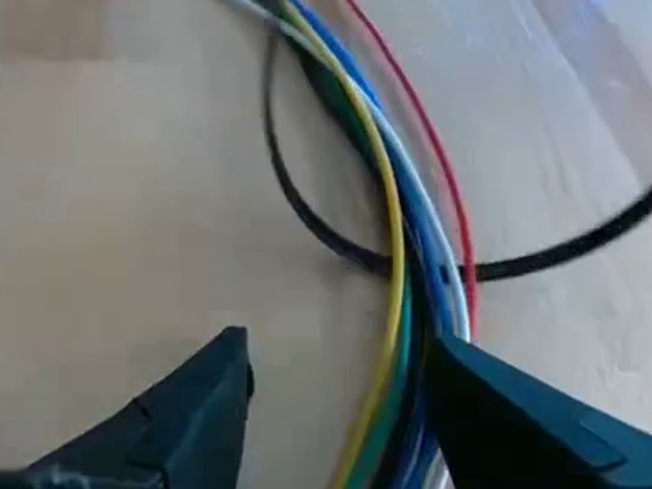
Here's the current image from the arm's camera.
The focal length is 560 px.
(1) Which is the more faraway one, the spot at pixel x=519, y=436 or the spot at pixel x=596, y=93? Tell me briefly.
Solution: the spot at pixel x=596, y=93
(2) Estimate the real-world distance between the spot at pixel x=352, y=48 and the spot at pixel x=491, y=21. Answer in a sentence.
Solution: My estimate is 0.052 m.
(3) How far do you reckon the spot at pixel x=519, y=436 is from the spot at pixel x=110, y=150? Tell me briefly.
Solution: Best guess: 0.096 m.
